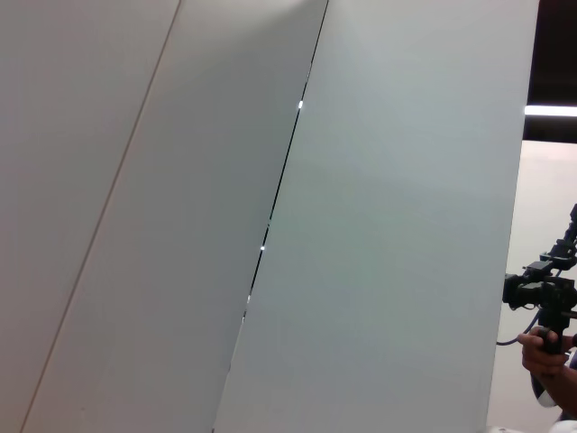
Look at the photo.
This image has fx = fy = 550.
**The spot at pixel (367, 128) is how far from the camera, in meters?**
About 0.994 m

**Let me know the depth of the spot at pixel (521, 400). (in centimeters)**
About 208.5 cm

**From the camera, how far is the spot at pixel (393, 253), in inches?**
About 35.7 in

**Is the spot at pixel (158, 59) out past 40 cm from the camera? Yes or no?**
Yes

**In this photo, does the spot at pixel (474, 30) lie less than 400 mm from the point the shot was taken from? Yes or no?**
No

